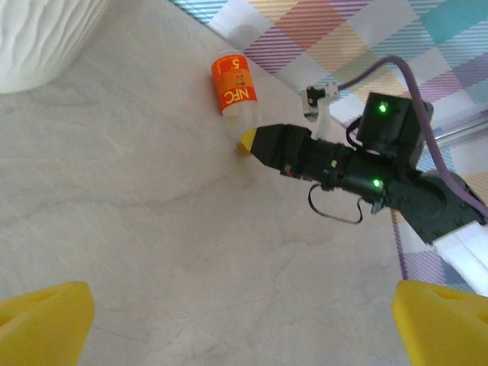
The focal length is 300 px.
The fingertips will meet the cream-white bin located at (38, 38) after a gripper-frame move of 6.1in to the left, 2.9in up and 7.3in forward.
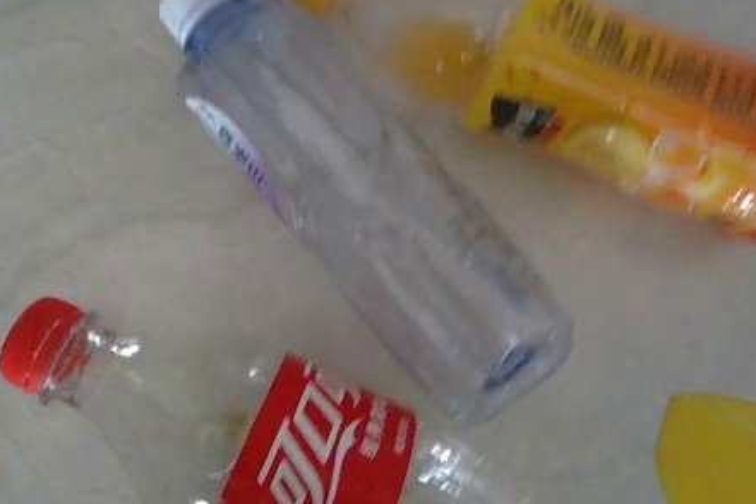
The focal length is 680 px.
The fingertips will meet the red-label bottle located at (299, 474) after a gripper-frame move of 0.2in to the left, 3.2in down and 2.4in forward.
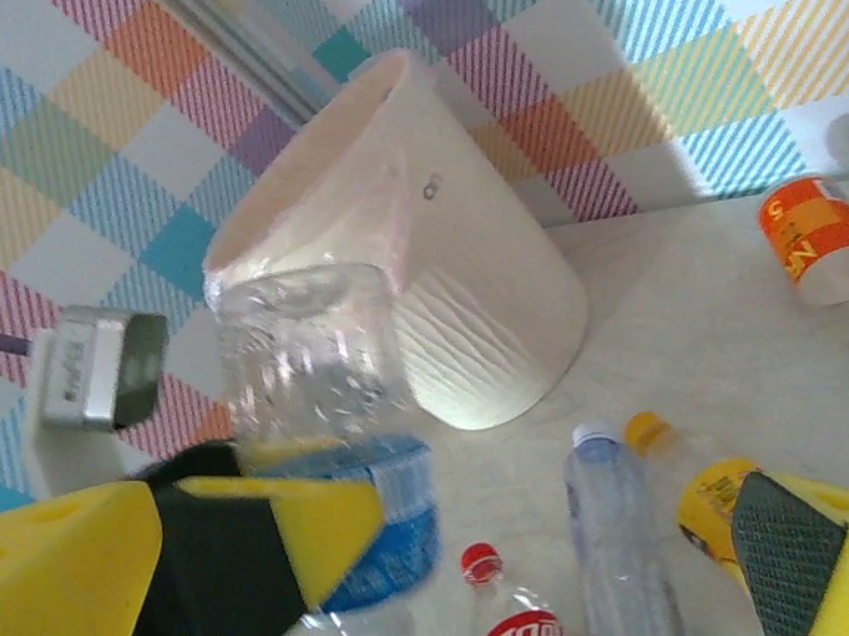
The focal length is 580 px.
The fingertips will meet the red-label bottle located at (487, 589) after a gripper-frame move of 1.5in to the right, 13.5in down and 9.4in forward.
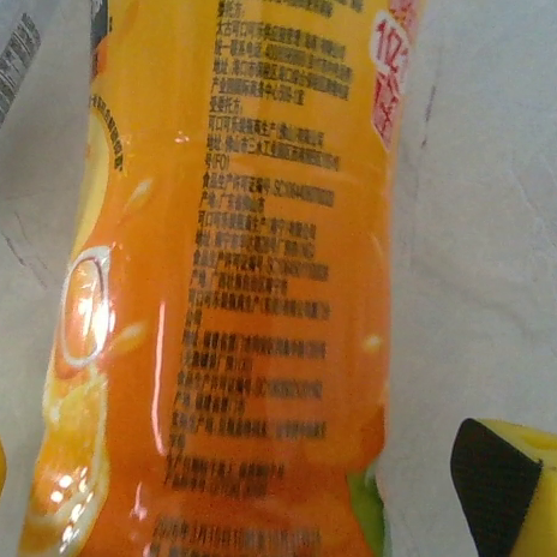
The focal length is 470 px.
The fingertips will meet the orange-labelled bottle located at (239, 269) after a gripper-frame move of 0.0in to the right, 1.8in up and 0.5in back.
